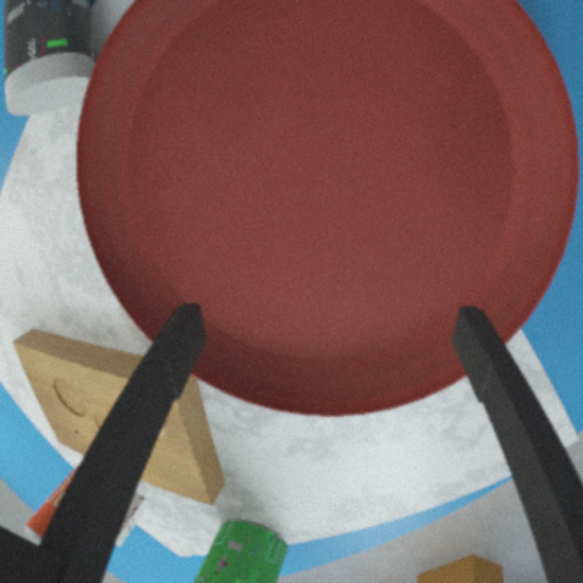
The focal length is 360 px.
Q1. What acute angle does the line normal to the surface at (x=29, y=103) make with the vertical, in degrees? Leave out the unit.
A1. 90

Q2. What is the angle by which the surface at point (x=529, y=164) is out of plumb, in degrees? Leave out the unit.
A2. 59

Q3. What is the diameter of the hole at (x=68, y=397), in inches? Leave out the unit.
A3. 1.7

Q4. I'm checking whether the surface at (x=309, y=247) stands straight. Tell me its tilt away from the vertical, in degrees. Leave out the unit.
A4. 90

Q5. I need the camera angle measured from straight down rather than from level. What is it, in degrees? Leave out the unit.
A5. 28

